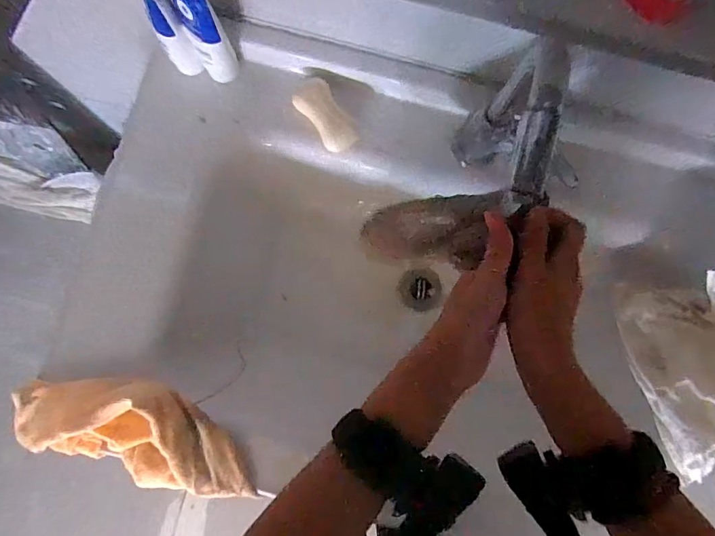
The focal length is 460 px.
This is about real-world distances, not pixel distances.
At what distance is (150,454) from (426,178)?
442 millimetres

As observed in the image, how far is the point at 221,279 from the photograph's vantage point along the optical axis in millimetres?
609

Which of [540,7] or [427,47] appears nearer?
[540,7]

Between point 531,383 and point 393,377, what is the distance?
3.90 inches

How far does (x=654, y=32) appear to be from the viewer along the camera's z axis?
261 mm

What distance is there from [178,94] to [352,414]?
1.425 feet

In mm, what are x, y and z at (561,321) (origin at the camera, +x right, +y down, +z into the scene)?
(145, 38, 321)

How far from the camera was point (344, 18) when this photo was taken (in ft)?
1.630

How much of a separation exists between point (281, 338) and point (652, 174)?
51.4 cm

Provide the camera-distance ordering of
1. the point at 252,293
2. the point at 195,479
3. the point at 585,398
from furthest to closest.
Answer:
the point at 252,293
the point at 195,479
the point at 585,398

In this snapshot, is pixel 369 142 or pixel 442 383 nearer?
pixel 442 383

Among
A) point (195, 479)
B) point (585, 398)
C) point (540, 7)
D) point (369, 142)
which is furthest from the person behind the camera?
point (369, 142)

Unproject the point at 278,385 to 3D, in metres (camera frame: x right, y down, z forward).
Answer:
(-0.109, 0.161, 0.629)

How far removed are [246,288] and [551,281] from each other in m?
0.415

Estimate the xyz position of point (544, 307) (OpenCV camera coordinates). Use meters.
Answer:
(0.132, 0.028, 0.320)

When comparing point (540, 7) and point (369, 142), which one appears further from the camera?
point (369, 142)

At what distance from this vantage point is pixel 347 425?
304 mm

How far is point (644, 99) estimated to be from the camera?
50.2 centimetres

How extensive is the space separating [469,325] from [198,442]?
0.335m

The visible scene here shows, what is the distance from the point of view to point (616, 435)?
0.963 ft

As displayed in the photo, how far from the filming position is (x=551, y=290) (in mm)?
321

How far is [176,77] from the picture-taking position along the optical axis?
536 mm

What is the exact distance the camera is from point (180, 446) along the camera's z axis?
1.573 feet
